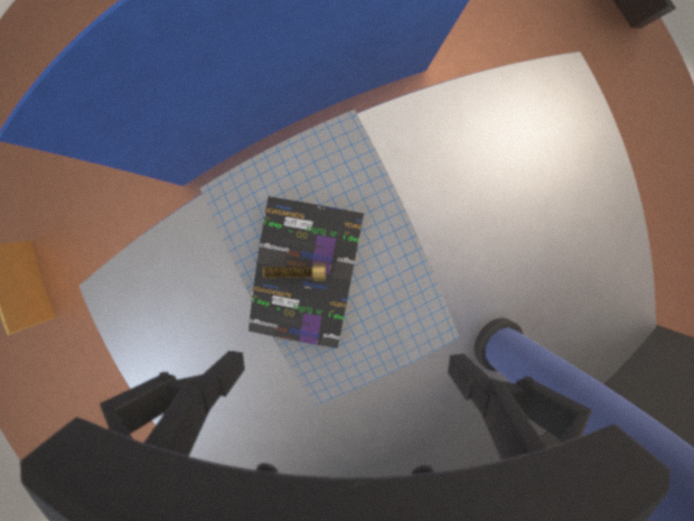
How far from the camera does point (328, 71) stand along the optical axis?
2.634 feet

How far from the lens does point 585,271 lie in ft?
1.429

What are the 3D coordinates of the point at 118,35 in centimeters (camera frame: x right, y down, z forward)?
(-38.5, -37.7, 28.0)

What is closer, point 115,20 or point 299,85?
point 115,20

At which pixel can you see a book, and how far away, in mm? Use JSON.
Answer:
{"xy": [302, 247], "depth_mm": 395}

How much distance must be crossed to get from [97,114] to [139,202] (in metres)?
0.796

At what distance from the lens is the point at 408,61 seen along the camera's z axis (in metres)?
0.932

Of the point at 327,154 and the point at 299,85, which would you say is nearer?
the point at 327,154

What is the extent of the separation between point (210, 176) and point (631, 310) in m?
1.479

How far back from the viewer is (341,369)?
430 mm

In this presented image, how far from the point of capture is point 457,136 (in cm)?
40.2

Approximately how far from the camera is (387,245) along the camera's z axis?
0.414 m

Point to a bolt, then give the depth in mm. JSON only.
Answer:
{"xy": [297, 271], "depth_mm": 378}

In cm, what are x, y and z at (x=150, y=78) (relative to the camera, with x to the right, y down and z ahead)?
(-41.5, -38.2, 43.9)

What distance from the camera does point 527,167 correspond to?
411 millimetres

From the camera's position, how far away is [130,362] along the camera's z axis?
0.419 m

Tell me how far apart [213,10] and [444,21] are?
0.734m

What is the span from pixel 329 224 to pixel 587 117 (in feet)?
1.854

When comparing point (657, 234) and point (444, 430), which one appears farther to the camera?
point (657, 234)
